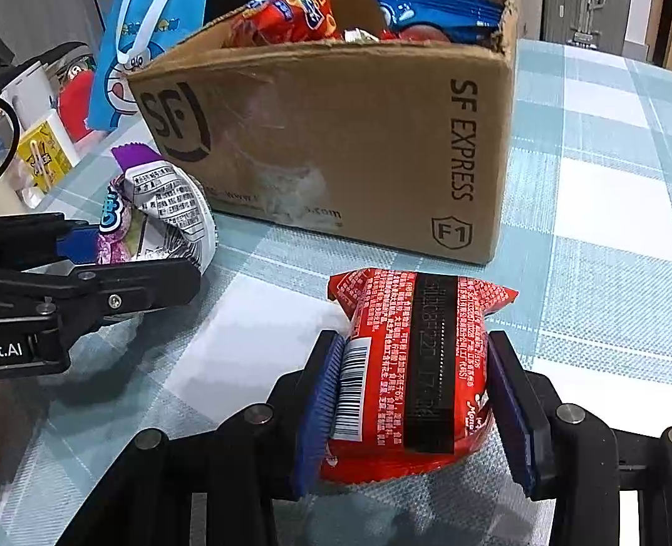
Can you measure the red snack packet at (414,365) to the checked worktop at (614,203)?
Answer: ~178 mm
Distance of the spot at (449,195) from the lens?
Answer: ~151 mm
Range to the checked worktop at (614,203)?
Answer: ~184 mm
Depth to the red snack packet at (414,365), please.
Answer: ~104 mm
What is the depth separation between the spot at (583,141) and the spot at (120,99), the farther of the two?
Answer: ~327 mm
